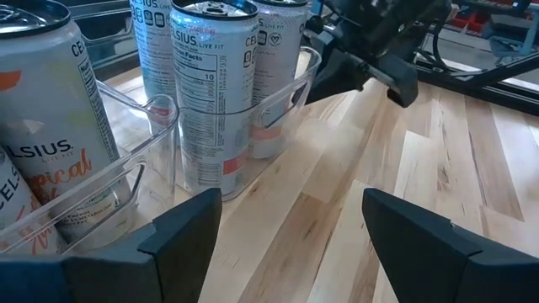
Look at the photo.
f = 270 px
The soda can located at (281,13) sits 19.7 centimetres from the camera.
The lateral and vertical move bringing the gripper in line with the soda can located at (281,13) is 0.3 centimetres to the left and 8.4 centimetres up.
